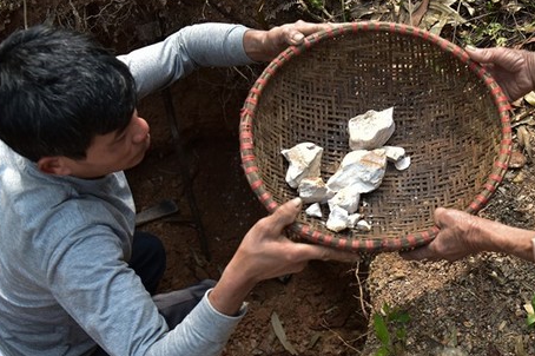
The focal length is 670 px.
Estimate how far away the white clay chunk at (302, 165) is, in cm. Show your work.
Edge pixels: (297, 143), (297, 188)
Actual span ≈ 13.4 cm
Span in pixels = 188 − 143 = 45 px
Distance = focal length × actual span / span in pixels = 670 × 13.4 / 45 = 199.5 cm
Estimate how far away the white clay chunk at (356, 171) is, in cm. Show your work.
Edge pixels: (327, 181), (382, 181)
Actual span ≈ 16.7 cm
Span in pixels = 382 − 327 = 55 px
Distance = focal length × actual span / span in pixels = 670 × 16.7 / 55 = 203.4 cm
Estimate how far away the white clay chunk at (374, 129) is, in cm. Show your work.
Edge pixels: (347, 128), (395, 128)
Actual span ≈ 15.1 cm
Span in pixels = 395 − 347 = 48 px
Distance = focal length × actual span / span in pixels = 670 × 15.1 / 48 = 210.8 cm
